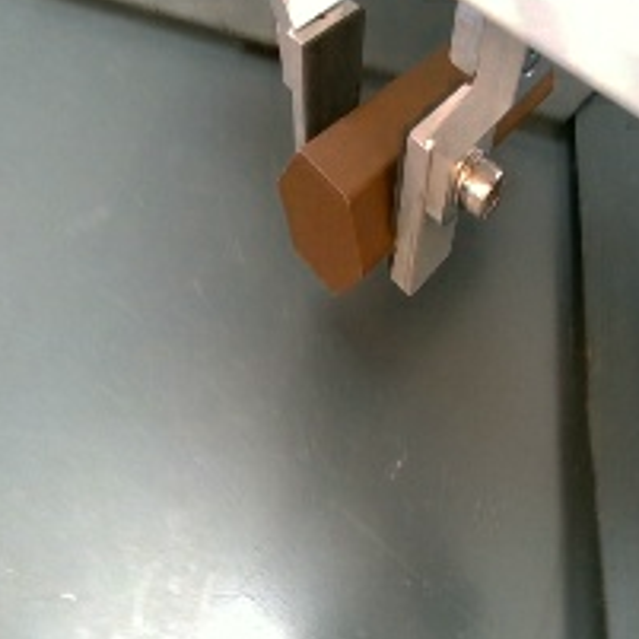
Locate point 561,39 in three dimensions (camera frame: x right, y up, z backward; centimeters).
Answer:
(3.5, 3.0, -6.9)

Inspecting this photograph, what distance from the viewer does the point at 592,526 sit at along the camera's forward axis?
0.442 feet

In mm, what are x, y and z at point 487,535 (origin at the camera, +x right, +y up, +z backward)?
(48, -46, -139)

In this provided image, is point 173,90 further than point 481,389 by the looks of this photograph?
Yes

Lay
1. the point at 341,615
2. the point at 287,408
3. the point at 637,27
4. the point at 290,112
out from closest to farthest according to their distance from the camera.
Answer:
the point at 637,27
the point at 341,615
the point at 287,408
the point at 290,112

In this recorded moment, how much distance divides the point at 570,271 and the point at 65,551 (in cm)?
17.9

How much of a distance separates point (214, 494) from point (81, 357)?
0.183 ft

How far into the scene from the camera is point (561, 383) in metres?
0.16

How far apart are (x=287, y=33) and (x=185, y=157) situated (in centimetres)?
8.5

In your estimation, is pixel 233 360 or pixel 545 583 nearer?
pixel 545 583

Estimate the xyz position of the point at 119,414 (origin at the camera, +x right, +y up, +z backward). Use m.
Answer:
(-0.060, -0.021, -0.151)

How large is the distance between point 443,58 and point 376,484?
101mm

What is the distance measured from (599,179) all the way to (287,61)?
0.13 m

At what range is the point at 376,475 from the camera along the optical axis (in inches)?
5.74

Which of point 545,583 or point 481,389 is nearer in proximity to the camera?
point 545,583

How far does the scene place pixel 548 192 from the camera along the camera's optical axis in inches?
7.93

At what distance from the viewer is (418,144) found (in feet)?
0.36

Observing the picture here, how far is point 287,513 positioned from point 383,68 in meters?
0.15

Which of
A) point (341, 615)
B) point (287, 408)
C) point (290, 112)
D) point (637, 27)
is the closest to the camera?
point (637, 27)

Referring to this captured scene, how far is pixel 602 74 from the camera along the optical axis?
0.220ft

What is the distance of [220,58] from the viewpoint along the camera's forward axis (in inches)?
9.04

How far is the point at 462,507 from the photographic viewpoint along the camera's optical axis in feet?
0.47

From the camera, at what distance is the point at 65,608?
0.13 m
